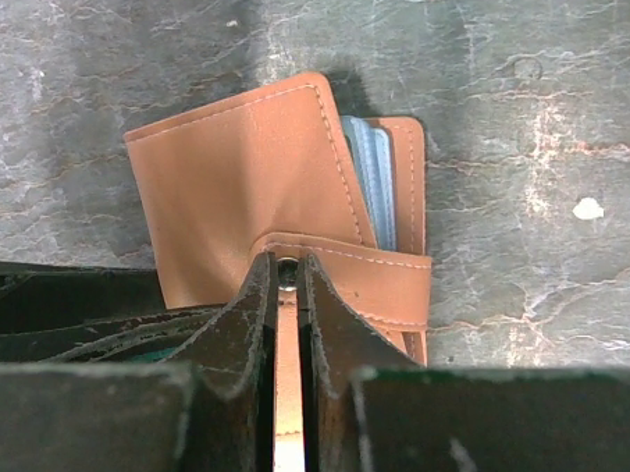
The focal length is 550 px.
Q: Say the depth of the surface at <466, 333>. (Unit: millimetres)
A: About 168 mm from the camera.
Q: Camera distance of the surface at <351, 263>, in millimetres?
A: Close to 151 mm.
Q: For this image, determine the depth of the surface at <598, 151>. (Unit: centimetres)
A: Approximately 14.5 cm.
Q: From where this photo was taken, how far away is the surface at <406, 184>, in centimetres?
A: The camera is 15.4 cm from the surface at <406, 184>.
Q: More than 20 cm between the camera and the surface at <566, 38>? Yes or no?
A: No.
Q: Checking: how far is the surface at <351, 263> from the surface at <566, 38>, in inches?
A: It's about 3.2 in.
